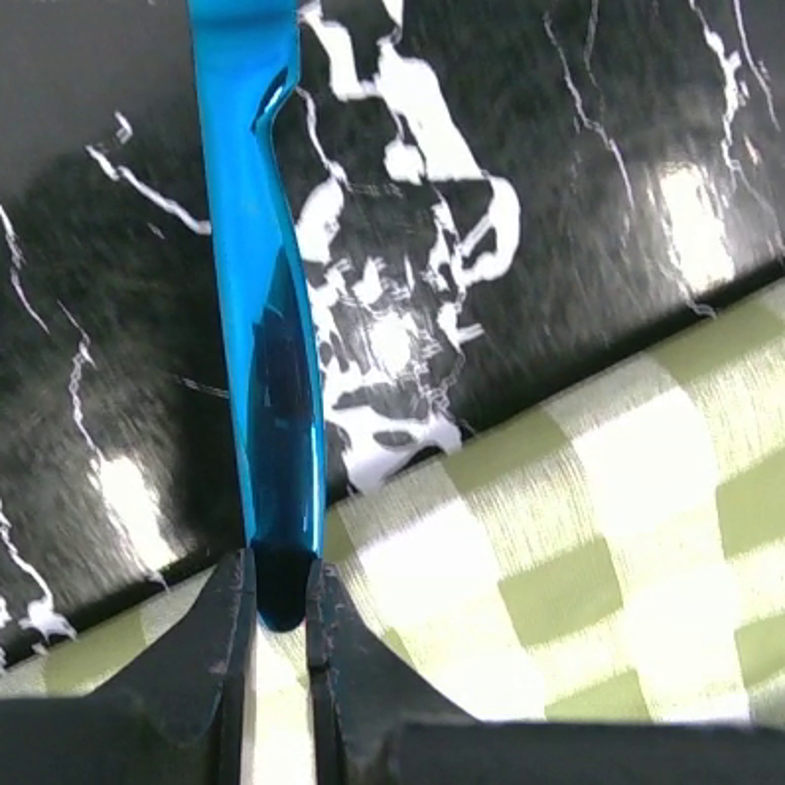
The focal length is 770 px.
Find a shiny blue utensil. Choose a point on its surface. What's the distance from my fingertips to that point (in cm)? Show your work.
Where the fingertips would meet: pixel (284, 576), depth ≈ 14.9 cm
Shiny blue utensil: pixel (245, 36), depth ≈ 12.9 cm
Forward = object depth − fingertip depth = 12.9 − 14.9 = -2.0 cm
Right of the fingertips ≈ -0.6 cm
Down from the fingertips ≈ -9.4 cm
Straight-line distance = √(forward² + right² + down²) = √((-2.0)² + (-0.6)² + (-9.4)²) = 9.6 cm
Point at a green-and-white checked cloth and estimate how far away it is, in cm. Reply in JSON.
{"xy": [683, 539], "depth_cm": 17.2}
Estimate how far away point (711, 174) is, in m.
0.165
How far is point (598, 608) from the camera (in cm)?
18.0
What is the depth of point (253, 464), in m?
0.137
